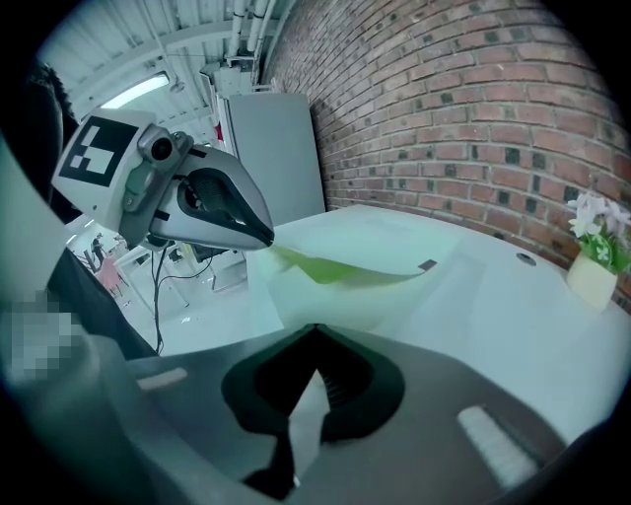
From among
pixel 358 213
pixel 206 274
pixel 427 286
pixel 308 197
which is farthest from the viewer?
pixel 206 274

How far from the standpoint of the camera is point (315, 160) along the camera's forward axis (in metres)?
0.912

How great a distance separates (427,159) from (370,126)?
1.042 ft

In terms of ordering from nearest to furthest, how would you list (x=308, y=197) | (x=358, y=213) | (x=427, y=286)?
(x=427, y=286), (x=358, y=213), (x=308, y=197)

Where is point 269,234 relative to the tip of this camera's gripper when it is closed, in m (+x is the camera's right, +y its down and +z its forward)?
(-0.031, -0.068, 0.019)

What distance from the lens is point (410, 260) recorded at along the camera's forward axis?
26.8 cm

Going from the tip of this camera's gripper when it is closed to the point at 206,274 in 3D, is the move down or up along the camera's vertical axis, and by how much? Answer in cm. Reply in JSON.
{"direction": "down", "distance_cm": 29.9}

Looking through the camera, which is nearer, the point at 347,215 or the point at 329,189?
the point at 347,215

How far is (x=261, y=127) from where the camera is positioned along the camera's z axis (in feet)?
2.284

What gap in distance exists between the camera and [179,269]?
215.6cm

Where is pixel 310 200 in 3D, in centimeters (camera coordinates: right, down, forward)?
(-2.1, -34.9, 100.2)

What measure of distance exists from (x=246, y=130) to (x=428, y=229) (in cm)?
99.8

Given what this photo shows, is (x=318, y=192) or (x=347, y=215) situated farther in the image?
(x=318, y=192)

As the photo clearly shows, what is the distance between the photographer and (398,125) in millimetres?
426

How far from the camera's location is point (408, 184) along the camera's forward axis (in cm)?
50.6

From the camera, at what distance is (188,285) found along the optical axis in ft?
5.678

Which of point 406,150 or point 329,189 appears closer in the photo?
point 406,150

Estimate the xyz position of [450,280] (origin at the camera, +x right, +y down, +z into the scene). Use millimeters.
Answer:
(230, 50, 195)

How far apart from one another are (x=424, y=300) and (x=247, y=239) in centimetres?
23.6

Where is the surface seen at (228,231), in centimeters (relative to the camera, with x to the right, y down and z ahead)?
(-6.8, -1.6, 10.9)

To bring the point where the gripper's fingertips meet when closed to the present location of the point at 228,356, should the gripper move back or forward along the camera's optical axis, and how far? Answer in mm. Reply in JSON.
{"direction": "back", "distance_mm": 49}

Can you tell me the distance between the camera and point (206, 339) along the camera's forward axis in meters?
0.979

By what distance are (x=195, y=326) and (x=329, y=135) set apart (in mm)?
1920

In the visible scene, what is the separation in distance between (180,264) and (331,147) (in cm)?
316.5

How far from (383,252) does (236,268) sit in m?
2.013

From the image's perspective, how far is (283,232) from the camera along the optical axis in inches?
21.99

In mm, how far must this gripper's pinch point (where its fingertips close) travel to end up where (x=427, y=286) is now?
211
